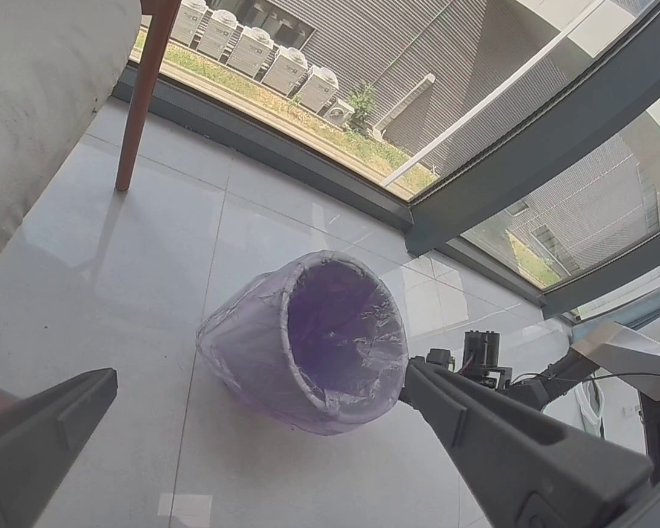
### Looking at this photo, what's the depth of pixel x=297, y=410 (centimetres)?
I'd estimate 35 cm.

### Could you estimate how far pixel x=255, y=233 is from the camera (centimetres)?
Looks like 65 cm.

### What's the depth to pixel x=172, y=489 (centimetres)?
38 cm.

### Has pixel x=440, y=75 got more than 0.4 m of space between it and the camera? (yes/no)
Yes

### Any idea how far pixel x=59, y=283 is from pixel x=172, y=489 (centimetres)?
Roughly 36 cm in a straight line.

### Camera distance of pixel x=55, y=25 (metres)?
It's roughly 0.08 m from the lens.

